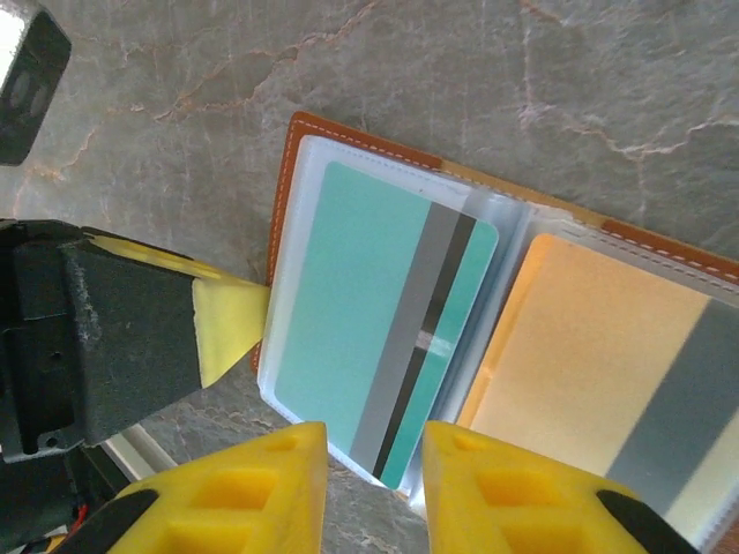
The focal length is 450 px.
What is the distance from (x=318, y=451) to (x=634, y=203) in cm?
8.4

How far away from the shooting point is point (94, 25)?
234 mm

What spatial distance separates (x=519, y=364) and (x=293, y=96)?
0.114 m

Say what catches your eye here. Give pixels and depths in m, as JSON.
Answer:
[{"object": "teal card", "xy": [358, 300], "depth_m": 0.131}, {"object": "orange card", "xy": [577, 346], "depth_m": 0.099}]

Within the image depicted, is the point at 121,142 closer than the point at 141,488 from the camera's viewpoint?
No

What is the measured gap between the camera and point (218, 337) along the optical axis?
14.4cm

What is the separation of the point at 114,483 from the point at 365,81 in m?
0.304

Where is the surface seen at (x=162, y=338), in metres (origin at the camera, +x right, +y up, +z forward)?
(-0.063, -0.019, 0.134)

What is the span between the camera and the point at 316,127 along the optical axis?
0.146 m

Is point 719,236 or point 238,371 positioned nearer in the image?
point 719,236

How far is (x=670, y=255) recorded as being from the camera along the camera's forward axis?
0.307ft

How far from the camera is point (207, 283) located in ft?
0.453

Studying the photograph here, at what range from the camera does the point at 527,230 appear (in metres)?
0.107

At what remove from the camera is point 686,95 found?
0.090 m

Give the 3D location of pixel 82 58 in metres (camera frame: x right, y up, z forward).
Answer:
(-0.161, 0.119, 0.247)

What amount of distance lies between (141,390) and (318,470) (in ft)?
0.259

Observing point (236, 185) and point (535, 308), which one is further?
point (236, 185)

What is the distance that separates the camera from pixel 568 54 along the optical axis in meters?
0.102
